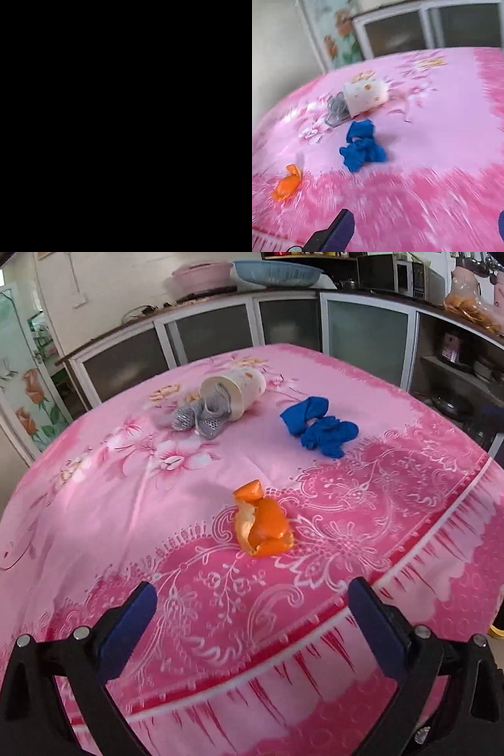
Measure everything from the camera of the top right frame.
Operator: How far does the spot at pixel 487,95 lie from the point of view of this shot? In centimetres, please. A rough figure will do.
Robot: 34 cm.
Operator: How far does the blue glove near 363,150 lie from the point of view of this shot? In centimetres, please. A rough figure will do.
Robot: 30 cm.
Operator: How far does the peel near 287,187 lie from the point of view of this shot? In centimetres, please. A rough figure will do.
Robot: 30 cm.
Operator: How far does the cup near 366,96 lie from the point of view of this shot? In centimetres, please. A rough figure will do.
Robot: 39 cm.
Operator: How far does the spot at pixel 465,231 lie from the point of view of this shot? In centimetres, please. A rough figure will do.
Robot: 17 cm.
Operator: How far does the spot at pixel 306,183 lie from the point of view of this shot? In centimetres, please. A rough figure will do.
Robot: 31 cm.
